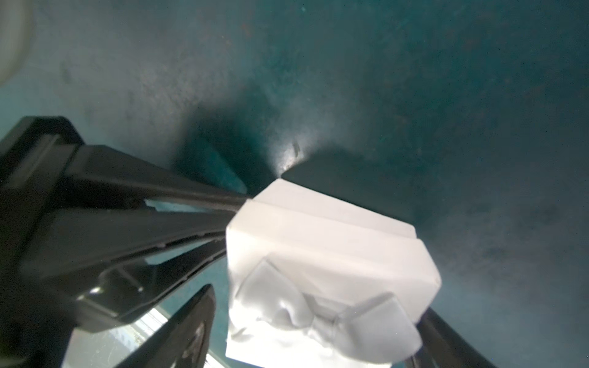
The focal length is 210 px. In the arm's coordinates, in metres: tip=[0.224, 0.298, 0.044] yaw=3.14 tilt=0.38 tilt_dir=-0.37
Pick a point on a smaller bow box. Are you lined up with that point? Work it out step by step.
Smaller bow box: pixel (336, 281)
Spot straight below the gripper: (301, 297)
Error right in the image ≈ 0.017 m
Error up in the image ≈ 0.026 m
Image right, in the arm's axes = (cos(yaw), sin(yaw)) = (cos(3.14), sin(3.14)) = (-1.000, 0.002)
Image up, in the arm's axes = (-sin(yaw), cos(yaw)) = (-0.002, -1.000)
Move = error right × image right + error up × image up = 0.017 × (-1.000, 0.002) + 0.026 × (-0.002, -1.000) = (-0.017, -0.026) m
New position = tip + move = (0.224, 0.298) + (-0.017, -0.026) = (0.207, 0.272) m
Length of the move = √((-0.017)² + (-0.026)²) = 0.031 m
Lined up (within 0.02 m)? 0.031 ≥ 0.02, so no
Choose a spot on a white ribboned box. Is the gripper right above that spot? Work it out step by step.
White ribboned box: pixel (350, 254)
Spot straight below the gripper: (301, 297)
Error right in the image ≈ 0.021 m
Error up in the image ≈ 0.033 m
Image right, in the arm's axes = (cos(yaw), sin(yaw)) = (cos(3.14), sin(3.14)) = (-1.000, 0.002)
Image up, in the arm's axes = (-sin(yaw), cos(yaw)) = (-0.002, -1.000)
Move = error right × image right + error up × image up = 0.021 × (-1.000, 0.002) + 0.033 × (-0.002, -1.000) = (-0.021, -0.033) m
New position = tip + move = (0.224, 0.298) + (-0.021, -0.033) = (0.203, 0.265) m
Length of the move = √((-0.021)² + (-0.033)²) = 0.039 m
Lined up (within 0.02 m)? 0.039 ≥ 0.02, so no
